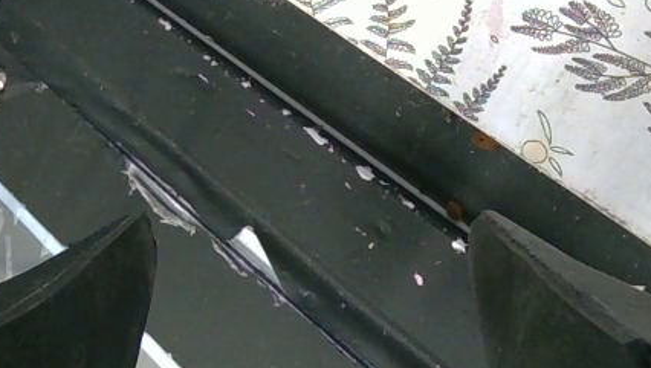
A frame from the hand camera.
[request] Say how far the spot at pixel <396, 231> is from the spot at pixel <101, 0>. (Unit: centimeters) Roughly is fine. Say it as you would aloud.
[reply] eighteen centimetres
[request] checking depth order, the spot at pixel <396, 231> or the spot at pixel <64, 119> nearer the camera?
[reply] the spot at pixel <396, 231>
[request] depth check: the spot at pixel <592, 173> vs the spot at pixel <249, 245>, which is farther
[reply] the spot at pixel <249, 245>
[request] Taking depth into account, what's the distance between the spot at pixel <249, 245> and the spot at pixel <350, 333> in centimeters? Roughly is fine. Say it as you would aloud.
[reply] five centimetres
[request] please estimate depth for the spot at pixel <350, 333>
(Unit: centimeters) Roughly is fine. Say it as you would aloud.
[reply] twenty-five centimetres
[request] How far into the scene is the spot at pixel <101, 0>, counting from the camera in centimeters? Roughly is fine. Say it as you would aloud.
[reply] thirty centimetres
[request] the depth at the spot at pixel <228, 206> in centimeters? Roughly is fine. Say it as you would aloud.
[reply] twenty-seven centimetres
